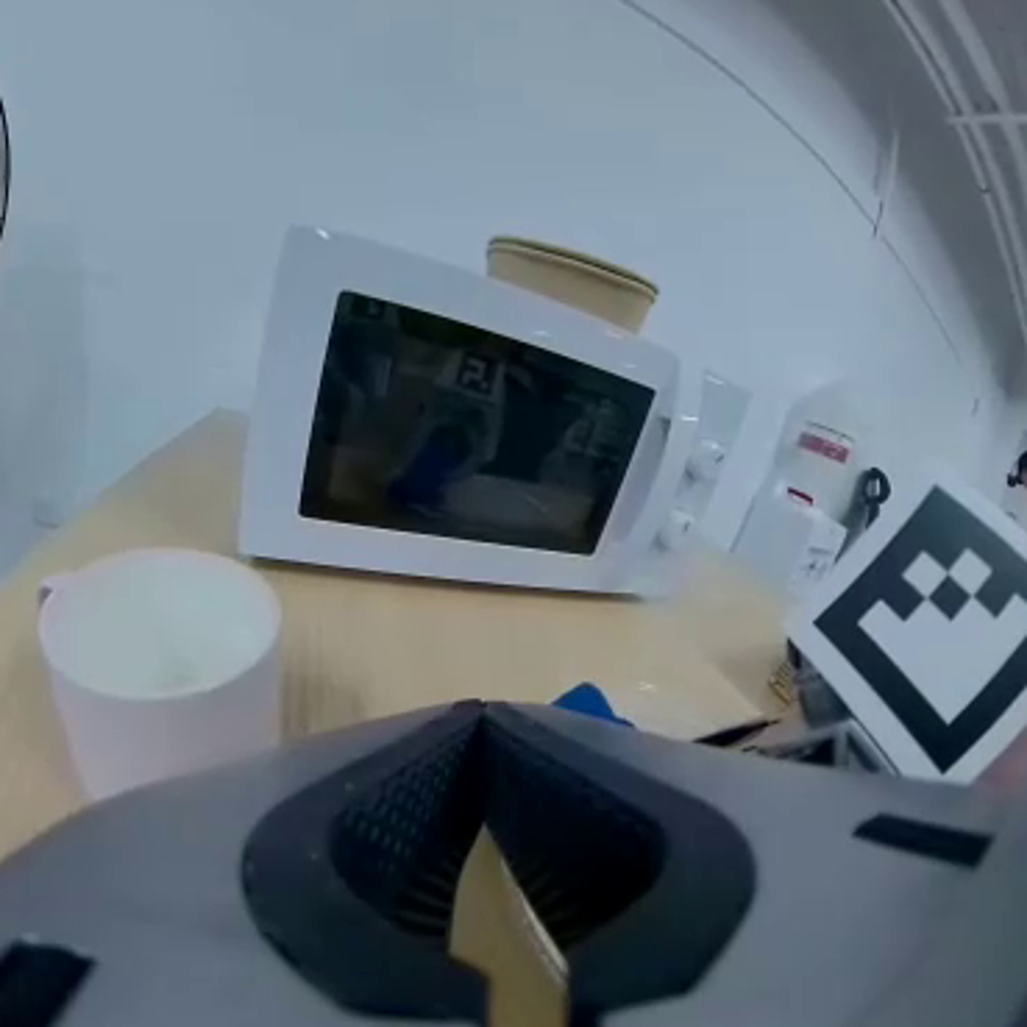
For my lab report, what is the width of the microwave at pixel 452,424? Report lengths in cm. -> 24.0 cm
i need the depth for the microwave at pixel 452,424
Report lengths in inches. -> 12.4 in
